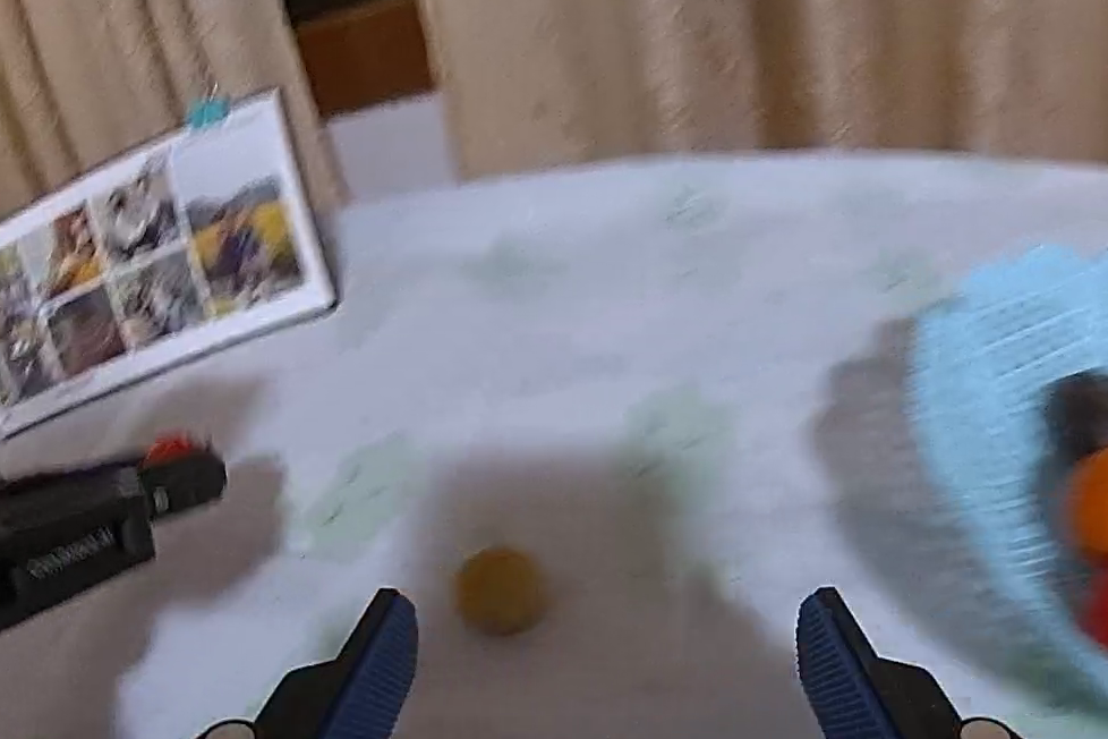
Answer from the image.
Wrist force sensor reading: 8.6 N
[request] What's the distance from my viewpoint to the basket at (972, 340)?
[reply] Around 20.3 cm.
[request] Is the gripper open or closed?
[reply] The gripper is open, with its two fingers spread apart.
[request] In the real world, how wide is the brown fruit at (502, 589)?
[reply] Around 2.8 cm.
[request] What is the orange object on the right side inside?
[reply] The orange object is in the light blue container.
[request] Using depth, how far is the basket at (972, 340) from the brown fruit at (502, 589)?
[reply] Around 16.7 cm.
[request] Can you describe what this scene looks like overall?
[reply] A gripper is held over a table with a white cloth marked with pale green patches, and a small round yellowish object lies between its fingers. A light blue container with colourful items is on the right, while a panel of pictures and a black device are on the left. Beige curtains hang behind the table, and the image is somewhat blurry.
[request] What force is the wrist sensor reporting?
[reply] 8.6 N
